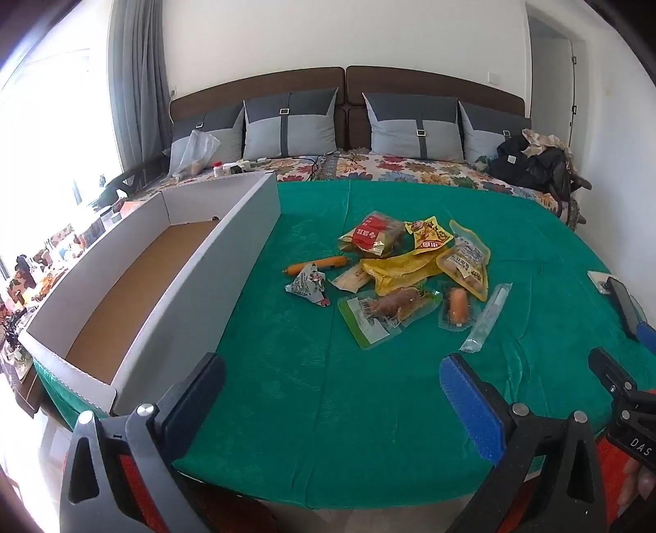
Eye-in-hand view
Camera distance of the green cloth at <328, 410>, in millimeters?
Roughly 214 millimeters from the viewpoint.
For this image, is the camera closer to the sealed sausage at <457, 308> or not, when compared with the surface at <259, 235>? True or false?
True
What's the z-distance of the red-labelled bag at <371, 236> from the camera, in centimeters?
About 34.5 centimeters from the camera.
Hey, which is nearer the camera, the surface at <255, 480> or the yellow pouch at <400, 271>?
It's the surface at <255, 480>.
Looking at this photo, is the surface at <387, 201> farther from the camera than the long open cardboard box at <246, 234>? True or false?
True
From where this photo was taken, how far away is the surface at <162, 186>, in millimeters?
Approximately 1190 millimeters.
